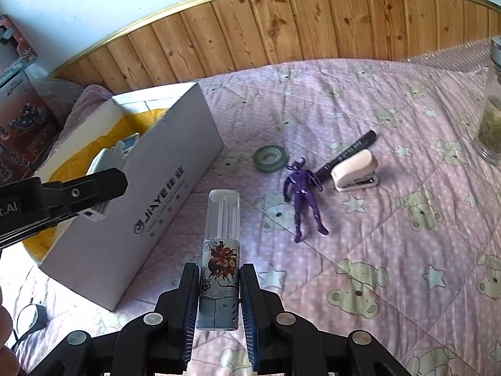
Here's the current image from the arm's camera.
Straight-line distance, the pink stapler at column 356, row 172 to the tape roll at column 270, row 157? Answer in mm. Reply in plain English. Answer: I'd say 129 mm.
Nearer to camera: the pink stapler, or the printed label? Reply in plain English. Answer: The printed label is closer.
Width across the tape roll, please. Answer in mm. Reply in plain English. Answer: Maybe 50 mm.
